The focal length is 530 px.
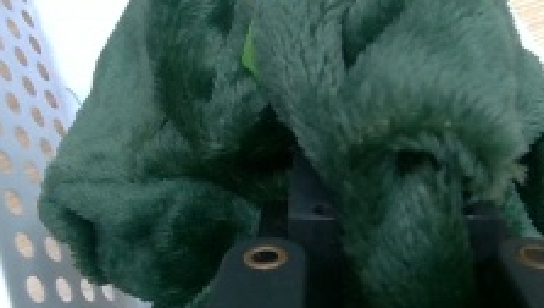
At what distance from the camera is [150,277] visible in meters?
0.110

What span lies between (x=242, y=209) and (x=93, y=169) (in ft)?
0.110

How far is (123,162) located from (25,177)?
0.088 meters

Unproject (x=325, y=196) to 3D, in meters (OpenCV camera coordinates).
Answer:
(0.009, 0.007, 0.085)

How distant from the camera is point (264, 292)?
6.7 centimetres

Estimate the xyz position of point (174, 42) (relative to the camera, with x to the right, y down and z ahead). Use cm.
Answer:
(-2.0, -2.4, 11.5)

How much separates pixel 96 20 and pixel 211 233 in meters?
0.182

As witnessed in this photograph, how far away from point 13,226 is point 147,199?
0.081 m

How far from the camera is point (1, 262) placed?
6.04 inches

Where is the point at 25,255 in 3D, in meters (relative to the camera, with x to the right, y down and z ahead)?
(-0.074, 0.031, 0.168)

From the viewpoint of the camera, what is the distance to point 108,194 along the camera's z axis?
0.110 m

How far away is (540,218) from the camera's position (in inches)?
3.87

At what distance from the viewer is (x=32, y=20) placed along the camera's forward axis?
247mm

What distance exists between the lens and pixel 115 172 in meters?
0.113

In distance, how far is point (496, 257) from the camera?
7.3cm

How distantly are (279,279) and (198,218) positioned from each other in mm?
37

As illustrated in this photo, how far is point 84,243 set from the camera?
12.0 centimetres
